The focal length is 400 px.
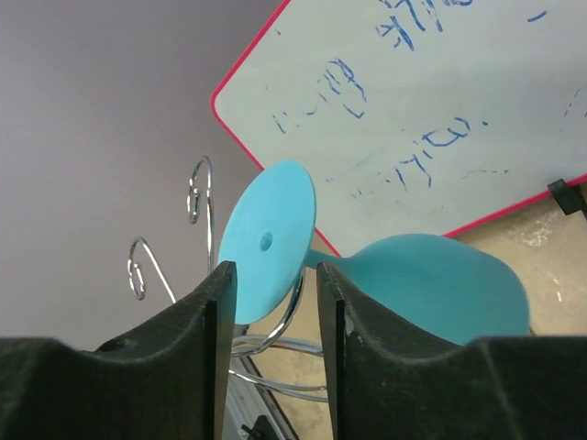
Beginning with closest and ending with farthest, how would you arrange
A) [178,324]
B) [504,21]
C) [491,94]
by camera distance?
[178,324] → [504,21] → [491,94]

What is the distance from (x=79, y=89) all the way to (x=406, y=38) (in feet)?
1.396

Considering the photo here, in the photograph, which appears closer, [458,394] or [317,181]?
[458,394]

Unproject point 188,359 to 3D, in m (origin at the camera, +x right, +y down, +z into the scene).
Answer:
(-0.019, 0.026, 0.072)

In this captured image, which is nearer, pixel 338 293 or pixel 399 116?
pixel 338 293

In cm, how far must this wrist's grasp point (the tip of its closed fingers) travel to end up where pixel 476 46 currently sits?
29.0

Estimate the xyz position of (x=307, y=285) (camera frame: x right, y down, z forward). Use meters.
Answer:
(0.023, 0.109, 0.660)

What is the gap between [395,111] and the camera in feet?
1.293

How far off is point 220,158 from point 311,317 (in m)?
0.300

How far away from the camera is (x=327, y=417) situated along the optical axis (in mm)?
565

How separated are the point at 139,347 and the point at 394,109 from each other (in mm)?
372

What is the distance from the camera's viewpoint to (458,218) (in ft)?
1.398

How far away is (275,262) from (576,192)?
0.334 m

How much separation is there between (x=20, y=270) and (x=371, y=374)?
26.14 inches

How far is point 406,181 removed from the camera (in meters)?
0.430

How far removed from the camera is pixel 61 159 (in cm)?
54.8

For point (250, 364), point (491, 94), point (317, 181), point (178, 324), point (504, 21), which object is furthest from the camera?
point (250, 364)

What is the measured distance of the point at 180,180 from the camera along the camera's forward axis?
2.108ft

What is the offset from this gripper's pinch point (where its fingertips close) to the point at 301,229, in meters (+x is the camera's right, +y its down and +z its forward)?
(0.009, -0.014, 0.006)

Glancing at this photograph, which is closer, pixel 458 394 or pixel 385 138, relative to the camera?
pixel 458 394

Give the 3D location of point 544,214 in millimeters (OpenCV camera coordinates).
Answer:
(249, -5, 401)

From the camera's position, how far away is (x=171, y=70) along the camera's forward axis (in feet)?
1.883

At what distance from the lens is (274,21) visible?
1.306ft

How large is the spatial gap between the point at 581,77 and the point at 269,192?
0.933 feet

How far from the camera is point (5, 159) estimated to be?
1.691 ft

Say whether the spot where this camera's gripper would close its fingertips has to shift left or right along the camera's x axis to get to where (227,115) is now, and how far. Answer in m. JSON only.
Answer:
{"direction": "left", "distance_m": 0.076}

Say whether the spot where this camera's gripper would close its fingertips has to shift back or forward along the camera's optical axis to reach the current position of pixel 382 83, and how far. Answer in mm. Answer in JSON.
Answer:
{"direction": "forward", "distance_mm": 236}
